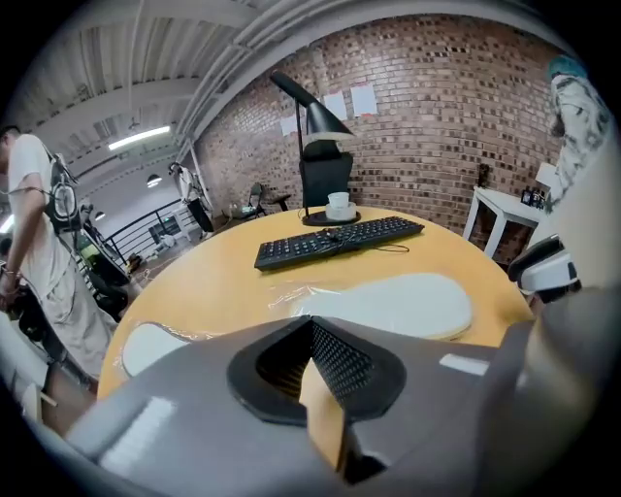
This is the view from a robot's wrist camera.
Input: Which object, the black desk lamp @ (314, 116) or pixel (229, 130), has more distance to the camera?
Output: pixel (229, 130)
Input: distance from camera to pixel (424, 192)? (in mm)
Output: 1104 millimetres
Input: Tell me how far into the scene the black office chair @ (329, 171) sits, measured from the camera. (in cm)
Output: 116.3 centimetres
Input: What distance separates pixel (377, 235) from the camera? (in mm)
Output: 333 millimetres
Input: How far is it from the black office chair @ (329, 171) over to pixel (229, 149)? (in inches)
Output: 92.0 inches
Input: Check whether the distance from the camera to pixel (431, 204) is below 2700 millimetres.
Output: yep
